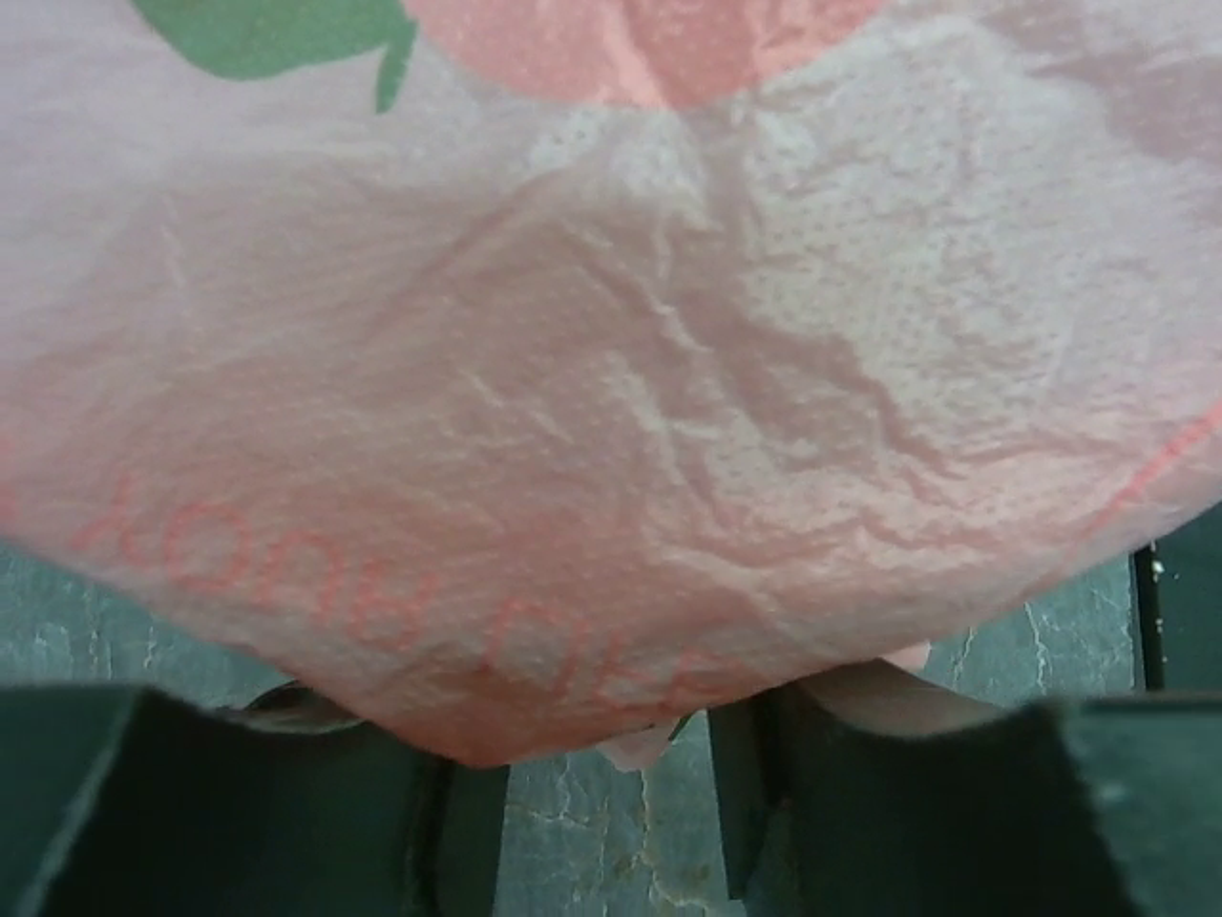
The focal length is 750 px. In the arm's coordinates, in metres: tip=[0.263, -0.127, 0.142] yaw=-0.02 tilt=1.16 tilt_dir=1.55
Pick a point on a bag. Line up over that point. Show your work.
Bag: pixel (611, 383)
Spot straight below the gripper: (613, 554)
Error right in the picture ~ 0.001 m
Error up in the picture ~ 0.000 m
Picture right, in the arm's axes = (cos(yaw), sin(yaw)) = (cos(-0.02), sin(-0.02)) = (1.000, -0.020)
Picture up, in the arm's axes = (-sin(yaw), cos(yaw)) = (0.020, 1.000)
Move = error right * picture right + error up * picture up = 0.001 * (1.000, -0.020) + 0.000 * (0.020, 1.000) = (0.001, 0.000) m
Target = tip + move = (0.263, -0.127) + (0.001, 0.000) = (0.264, -0.127) m
Length of the move = sqrt(0.001**2 + 0.000**2) = 0.001 m
Already lined up (within 0.02 m)? 0.001 < 0.02, so yes
